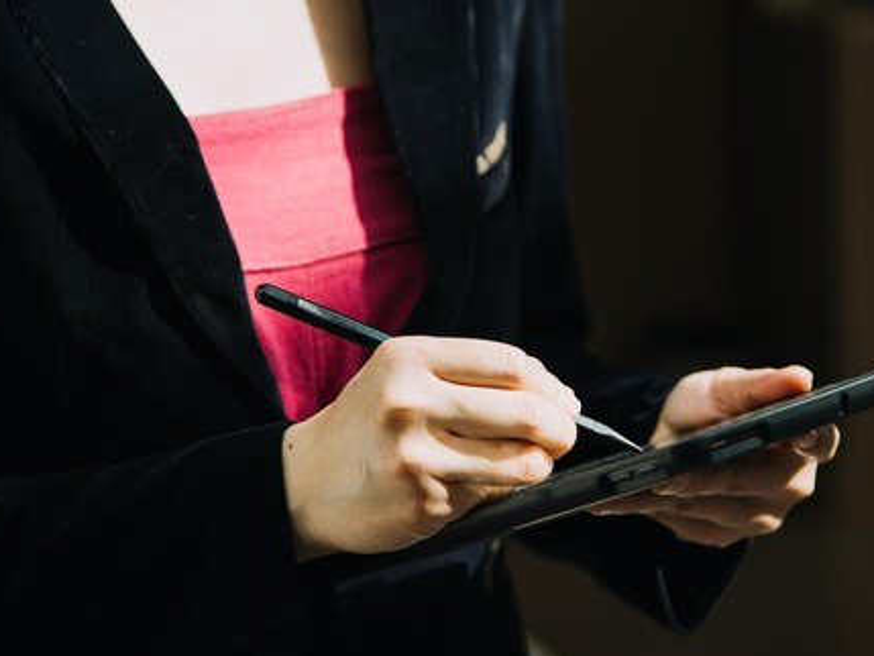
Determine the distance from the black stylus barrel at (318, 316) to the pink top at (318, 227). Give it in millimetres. around 104 millimeters
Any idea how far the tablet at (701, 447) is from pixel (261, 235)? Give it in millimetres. around 220 millimeters
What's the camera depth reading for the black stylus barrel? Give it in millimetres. around 1099 millimeters
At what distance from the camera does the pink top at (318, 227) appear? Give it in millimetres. around 1194 millimeters
